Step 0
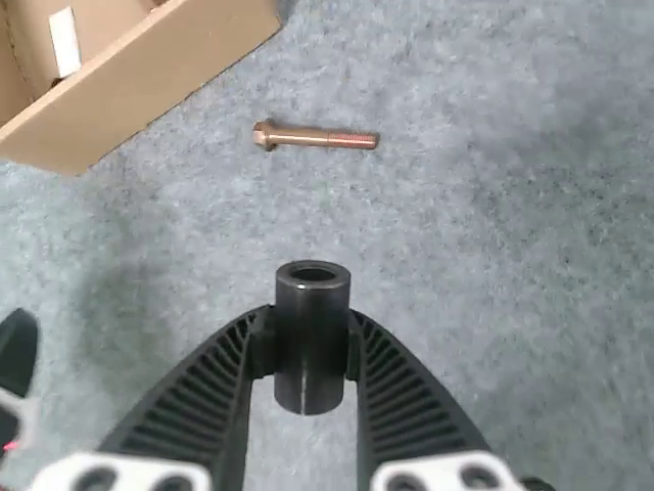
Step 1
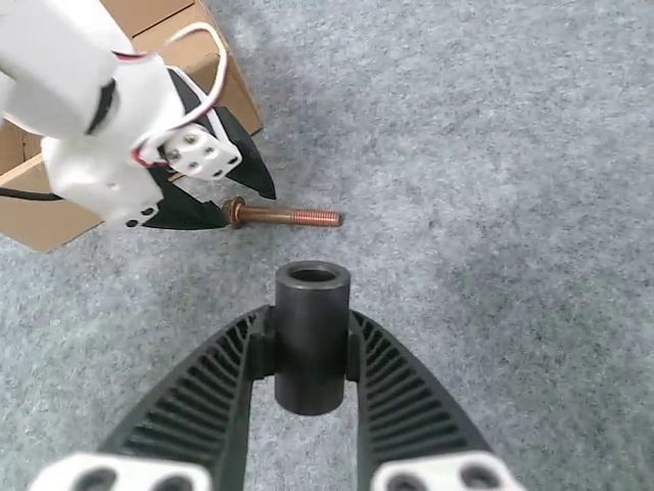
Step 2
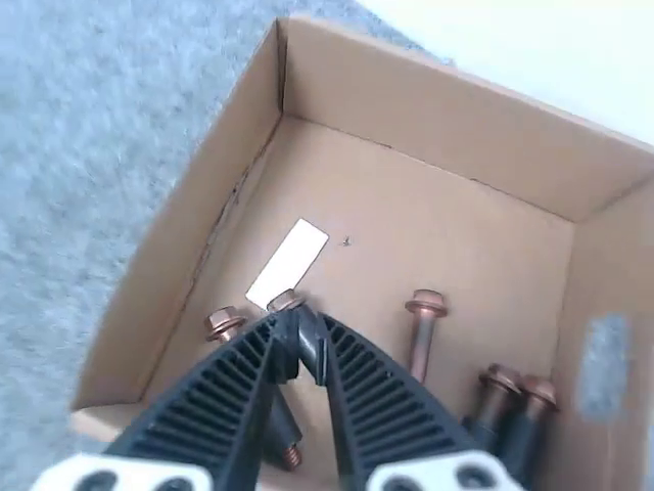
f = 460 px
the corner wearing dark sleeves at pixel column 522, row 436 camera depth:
8 inches
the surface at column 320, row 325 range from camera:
5 inches
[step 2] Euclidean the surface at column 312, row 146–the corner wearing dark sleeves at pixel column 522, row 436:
7 inches
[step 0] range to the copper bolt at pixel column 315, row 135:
11 inches
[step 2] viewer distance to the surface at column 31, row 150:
9 inches
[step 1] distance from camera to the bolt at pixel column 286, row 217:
11 inches
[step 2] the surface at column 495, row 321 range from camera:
9 inches
